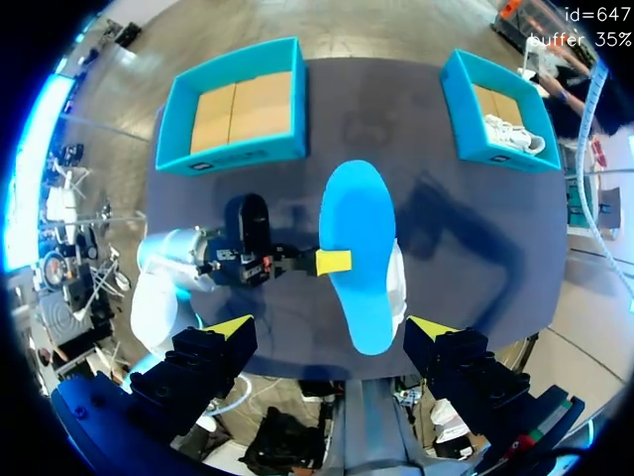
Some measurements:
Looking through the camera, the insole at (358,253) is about 0.24 m away.
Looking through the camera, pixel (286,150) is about 0.42 m away.
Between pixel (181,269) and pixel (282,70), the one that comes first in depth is pixel (181,269).
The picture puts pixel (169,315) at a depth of 0.22 m.
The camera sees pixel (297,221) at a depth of 0.50 m.
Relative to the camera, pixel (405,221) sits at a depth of 0.48 m.
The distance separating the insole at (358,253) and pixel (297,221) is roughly 0.29 m.
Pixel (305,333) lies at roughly 0.53 m from the camera.
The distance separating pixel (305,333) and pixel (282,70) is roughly 0.74 m.
